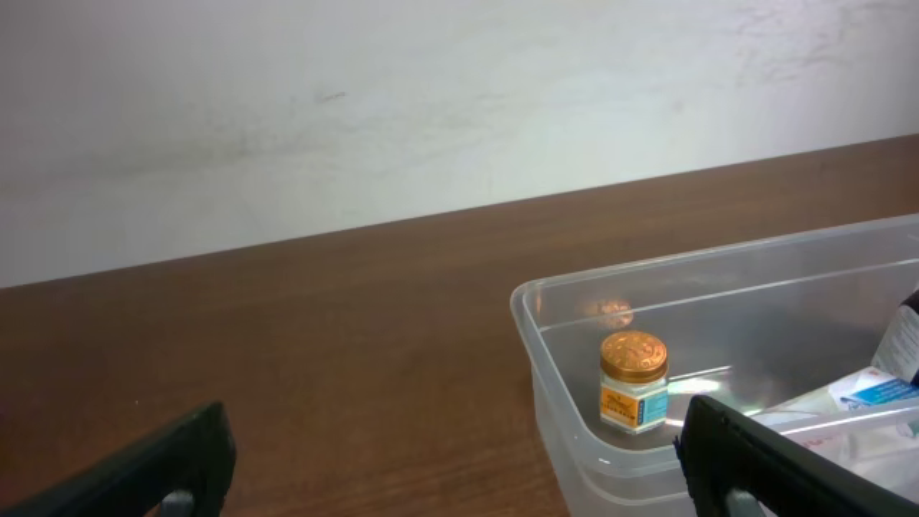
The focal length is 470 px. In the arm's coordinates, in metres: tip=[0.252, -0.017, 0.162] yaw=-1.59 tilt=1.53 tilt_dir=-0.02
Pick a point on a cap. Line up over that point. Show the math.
Cap: at (633, 351)
Spot straight below the gripper: below the image
Error right in the image ≈ 0.094 m
Error up in the image ≈ 0.154 m
Image right, in the arm's axes = (cos(yaw), sin(yaw)) = (cos(-1.59), sin(-1.59)) = (-0.019, -1.000)
Image up, in the arm's axes = (-sin(yaw), cos(yaw)) = (1.000, -0.019)
Move = error right · image right + error up · image up = 0.094 · (-0.019, -1.000) + 0.154 · (1.000, -0.019) = (0.152, -0.097) m
Target = tip + move = (0.252, -0.017) + (0.152, -0.097) = (0.404, -0.114) m
Length of the move = √(0.152² + (-0.097)²) = 0.180 m
Already lined up (within 0.02 m)? 0.180 ≥ 0.02, so no
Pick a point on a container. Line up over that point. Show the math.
Container: at (770, 309)
Spot straight below the gripper: below the image
Error right in the image ≈ 0.200 m
Error up in the image ≈ 0.194 m
Image right, in the arm's axes = (cos(yaw), sin(yaw)) = (cos(-1.59), sin(-1.59)) = (-0.019, -1.000)
Image up, in the arm's axes = (-sin(yaw), cos(yaw)) = (1.000, -0.019)
Move = error right · image right + error up · image up = 0.200 · (-0.019, -1.000) + 0.194 · (1.000, -0.019) = (0.190, -0.204) m
Target = tip + move = (0.252, -0.017) + (0.190, -0.204) = (0.442, -0.221) m
Length of the move = √(0.190² + (-0.204)²) = 0.279 m
Already lined up (within 0.02 m)? 0.279 ≥ 0.02, so no
